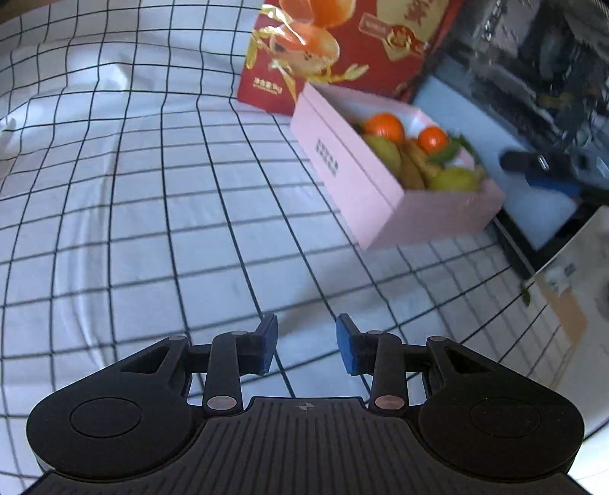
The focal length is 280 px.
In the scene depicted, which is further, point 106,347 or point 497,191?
point 497,191

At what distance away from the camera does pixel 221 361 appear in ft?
0.255

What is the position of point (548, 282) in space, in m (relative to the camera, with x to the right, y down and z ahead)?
(0.375, 0.048, 0.319)

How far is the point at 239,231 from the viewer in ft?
0.696

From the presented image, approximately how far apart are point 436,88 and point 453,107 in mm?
47

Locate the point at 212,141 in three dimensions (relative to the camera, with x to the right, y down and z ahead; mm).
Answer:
(-98, -116, 275)

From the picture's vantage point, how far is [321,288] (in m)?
0.203

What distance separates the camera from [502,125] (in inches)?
11.39

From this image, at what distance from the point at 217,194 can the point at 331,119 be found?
0.428 feet

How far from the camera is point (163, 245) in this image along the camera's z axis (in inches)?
7.27

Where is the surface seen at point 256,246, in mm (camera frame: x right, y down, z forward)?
(-36, -4, 209)

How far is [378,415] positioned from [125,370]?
0.072 m

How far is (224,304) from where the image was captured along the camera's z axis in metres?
0.173

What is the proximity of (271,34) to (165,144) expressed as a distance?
0.610 feet

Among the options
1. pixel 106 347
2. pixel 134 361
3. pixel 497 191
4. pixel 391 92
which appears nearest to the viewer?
pixel 134 361

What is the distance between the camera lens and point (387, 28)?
265 mm

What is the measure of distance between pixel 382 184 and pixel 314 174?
98 mm

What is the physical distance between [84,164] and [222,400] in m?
0.268

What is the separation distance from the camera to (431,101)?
37.9cm

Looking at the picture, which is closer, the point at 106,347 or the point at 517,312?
the point at 106,347

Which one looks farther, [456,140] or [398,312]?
[456,140]

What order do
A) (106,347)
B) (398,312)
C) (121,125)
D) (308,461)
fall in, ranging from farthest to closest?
(121,125) → (398,312) → (106,347) → (308,461)

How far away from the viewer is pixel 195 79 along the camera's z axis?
0.298m
